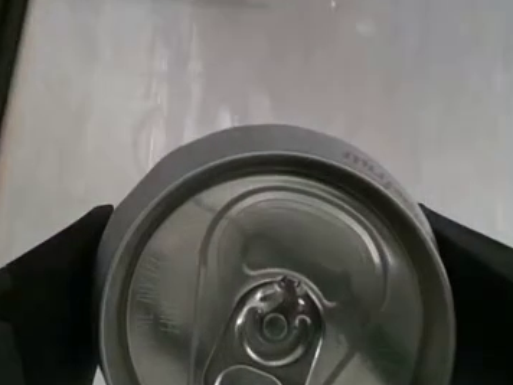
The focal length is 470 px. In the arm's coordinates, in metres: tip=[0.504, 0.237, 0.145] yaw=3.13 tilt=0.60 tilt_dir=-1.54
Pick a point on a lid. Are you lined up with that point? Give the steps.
Lid: at (277, 274)
Where the gripper would land if lowered vertically: (258, 228)
Gap right in the image ≈ 0.001 m
Gap up in the image ≈ -0.010 m
Image right, in the arm's axes = (cos(yaw), sin(yaw)) = (cos(3.13), sin(3.13)) = (-1.000, 0.012)
Image up, in the arm's axes = (-sin(yaw), cos(yaw)) = (-0.012, -1.000)
Move = gap right * image right + gap up * image up = 0.001 * (-1.000, 0.012) + (-0.010) * (-0.012, -1.000) = (-0.001, 0.010) m
Target = tip + move = (0.504, 0.237) + (-0.001, 0.010) = (0.503, 0.247) m
Length of the move = sqrt((-0.001)^2 + 0.010^2) = 0.010 m
Lined up (within 0.02 m)? 0.010 < 0.02, so yes
